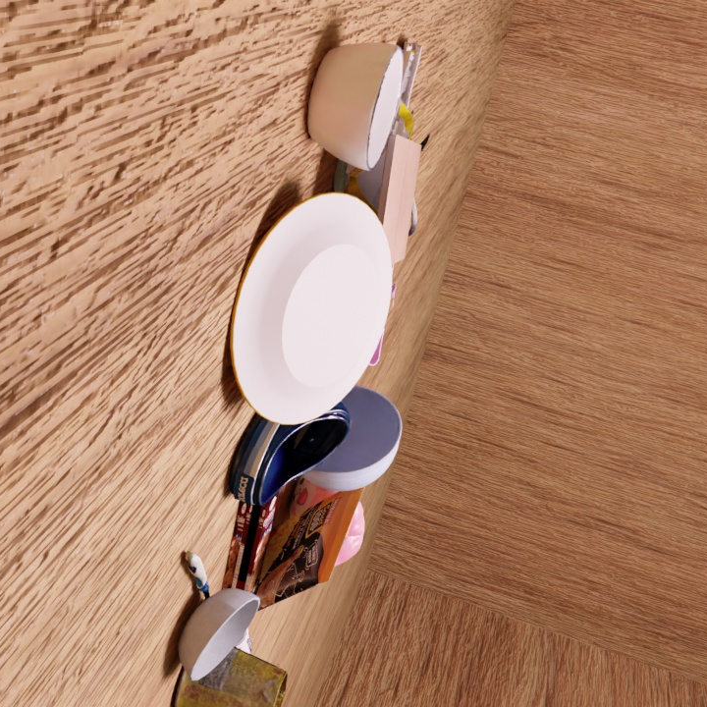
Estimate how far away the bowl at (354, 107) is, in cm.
85.0
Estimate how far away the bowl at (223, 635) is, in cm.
94.9
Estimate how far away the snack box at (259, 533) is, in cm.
107.1
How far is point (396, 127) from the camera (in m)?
0.99
